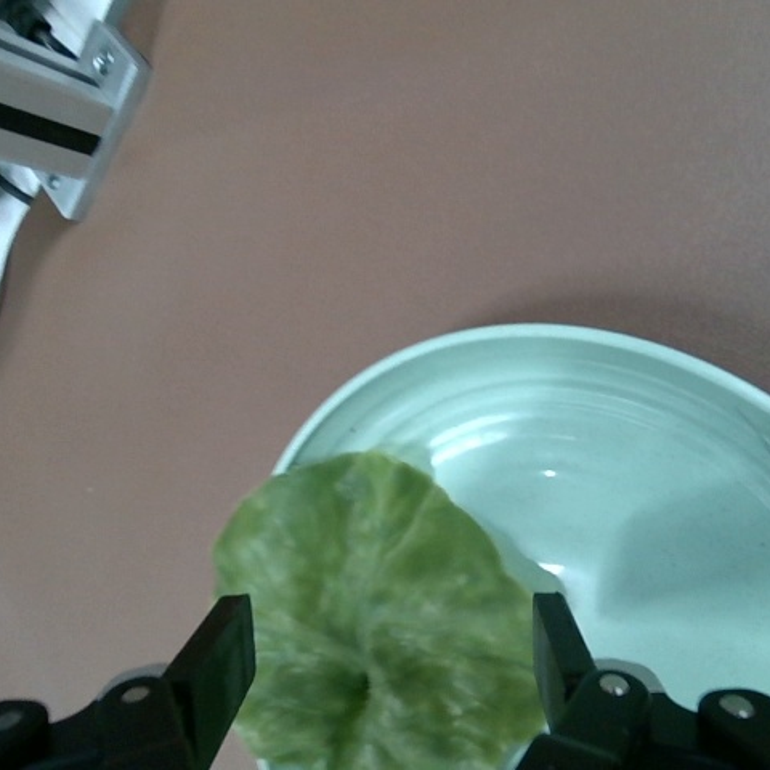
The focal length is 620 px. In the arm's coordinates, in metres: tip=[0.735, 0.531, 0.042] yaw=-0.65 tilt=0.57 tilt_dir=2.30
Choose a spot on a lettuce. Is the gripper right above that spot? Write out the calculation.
Lettuce: at (374, 628)
Going straight down, the gripper lands at: (417, 599)
Error right in the image ~ -0.013 m
Error up in the image ~ -0.008 m
Image right, in the arm's axes = (cos(yaw), sin(yaw)) = (cos(-0.65), sin(-0.65)) = (0.796, -0.605)
Image up, in the arm's axes = (-sin(yaw), cos(yaw)) = (0.605, 0.796)
Move = error right * image right + error up * image up = -0.013 * (0.796, -0.605) + (-0.008) * (0.605, 0.796) = (-0.015, 0.001) m
New position = tip + move = (0.735, 0.531) + (-0.015, 0.001) = (0.720, 0.532) m
Length of the move = sqrt((-0.015)**2 + 0.001**2) = 0.015 m
Lined up (within 0.02 m)? 0.015 < 0.02, so yes
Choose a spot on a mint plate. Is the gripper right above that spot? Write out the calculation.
Mint plate: at (751, 483)
Going straight down, the gripper lands at: (417, 599)
Error right in the image ~ 0.084 m
Error up in the image ~ 0.037 m
Image right, in the arm's axes = (cos(yaw), sin(yaw)) = (cos(-0.65), sin(-0.65)) = (0.796, -0.605)
Image up, in the arm's axes = (-sin(yaw), cos(yaw)) = (0.605, 0.796)
Move = error right * image right + error up * image up = 0.084 * (0.796, -0.605) + 0.037 * (0.605, 0.796) = (0.089, -0.021) m
New position = tip + move = (0.735, 0.531) + (0.089, -0.021) = (0.824, 0.510) m
Length of the move = sqrt(0.089**2 + (-0.021)**2) = 0.091 m
Lined up (within 0.02 m)? 0.091 >= 0.02, so no
